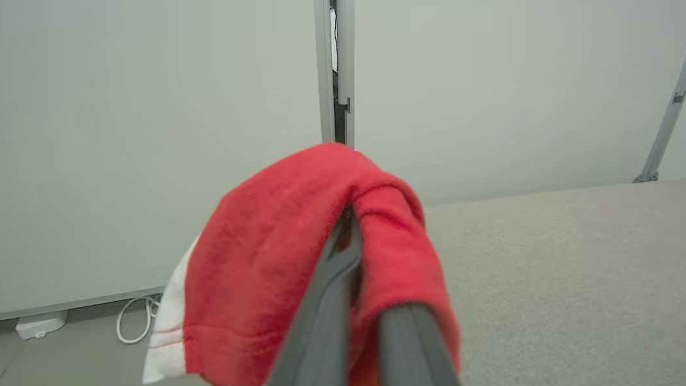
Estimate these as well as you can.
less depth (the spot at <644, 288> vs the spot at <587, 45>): The spot at <644, 288>.
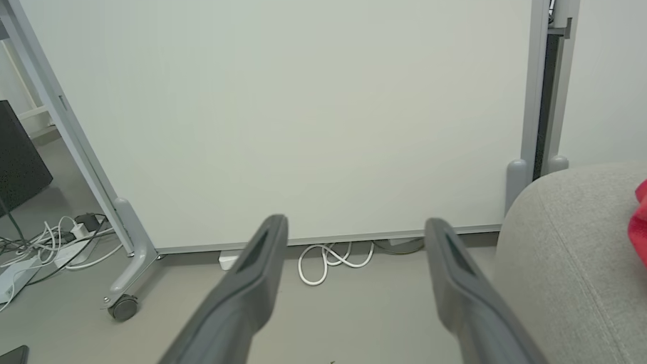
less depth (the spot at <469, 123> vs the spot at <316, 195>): The spot at <469, 123>.
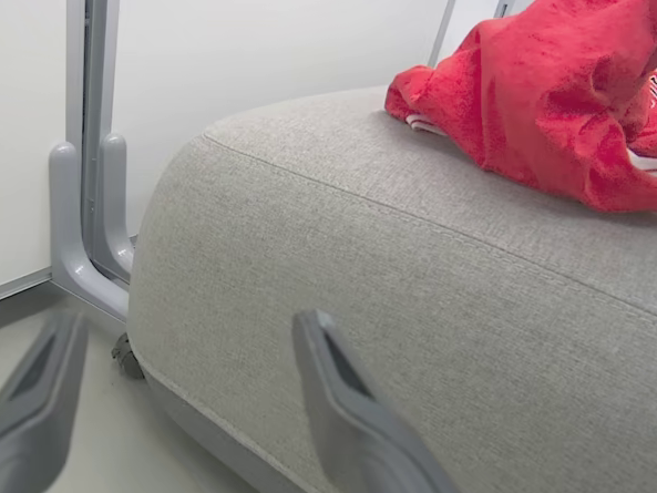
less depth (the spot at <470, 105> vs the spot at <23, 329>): The spot at <470, 105>.
